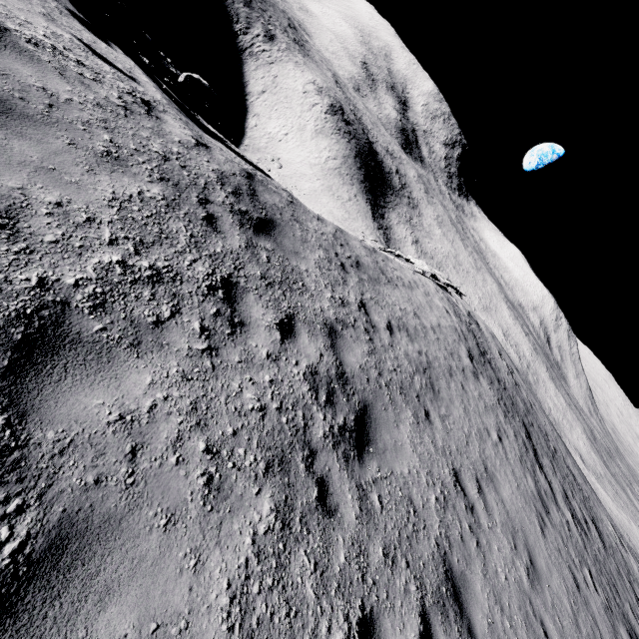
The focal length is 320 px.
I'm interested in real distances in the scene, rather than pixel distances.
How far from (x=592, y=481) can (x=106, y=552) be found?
83352 millimetres

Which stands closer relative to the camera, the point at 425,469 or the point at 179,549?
the point at 179,549

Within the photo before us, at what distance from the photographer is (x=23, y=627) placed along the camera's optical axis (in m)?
1.67

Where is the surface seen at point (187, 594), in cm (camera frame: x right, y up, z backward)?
(-93, -193, -224)

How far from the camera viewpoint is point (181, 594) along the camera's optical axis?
2217 millimetres

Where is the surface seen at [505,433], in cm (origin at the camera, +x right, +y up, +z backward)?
(658, -404, -1129)

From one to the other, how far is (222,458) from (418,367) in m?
6.33

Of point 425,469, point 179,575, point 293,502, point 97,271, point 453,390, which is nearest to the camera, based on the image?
point 179,575

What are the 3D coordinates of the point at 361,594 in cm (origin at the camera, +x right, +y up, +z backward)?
(44, -285, -331)

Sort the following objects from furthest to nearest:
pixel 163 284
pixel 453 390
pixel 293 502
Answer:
pixel 453 390 > pixel 163 284 > pixel 293 502

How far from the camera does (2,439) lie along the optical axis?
1.98 metres

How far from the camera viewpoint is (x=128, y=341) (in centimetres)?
290

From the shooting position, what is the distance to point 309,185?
2436 inches

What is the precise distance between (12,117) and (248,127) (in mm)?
70055

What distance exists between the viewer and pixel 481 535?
5934 mm

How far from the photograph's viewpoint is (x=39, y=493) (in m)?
1.97

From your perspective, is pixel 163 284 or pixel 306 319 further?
pixel 306 319

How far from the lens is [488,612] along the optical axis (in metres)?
4.80

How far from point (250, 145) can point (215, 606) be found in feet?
227

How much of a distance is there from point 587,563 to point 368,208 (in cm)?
6986

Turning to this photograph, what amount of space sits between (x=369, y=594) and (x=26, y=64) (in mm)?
7198

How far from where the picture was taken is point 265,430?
351 centimetres

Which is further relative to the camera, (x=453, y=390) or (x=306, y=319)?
(x=453, y=390)
